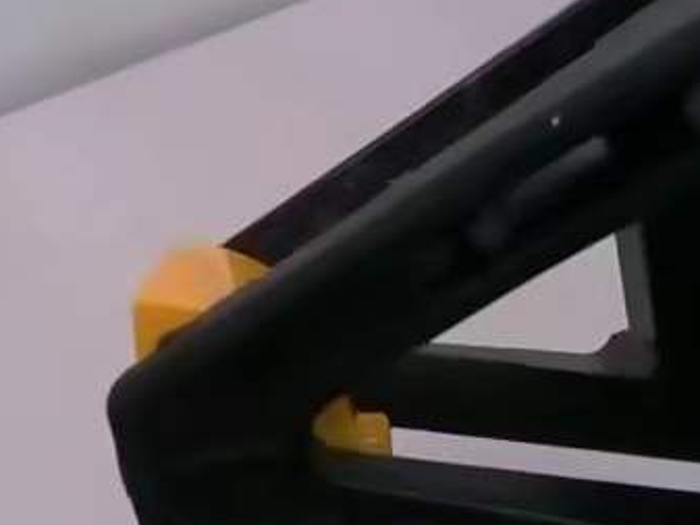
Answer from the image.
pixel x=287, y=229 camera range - 9.4 centimeters
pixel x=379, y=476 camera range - 6.3 centimeters
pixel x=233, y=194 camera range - 40.6 centimeters
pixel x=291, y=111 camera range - 45.8 centimeters
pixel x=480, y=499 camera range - 6.2 centimeters
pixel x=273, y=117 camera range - 45.4 centimeters
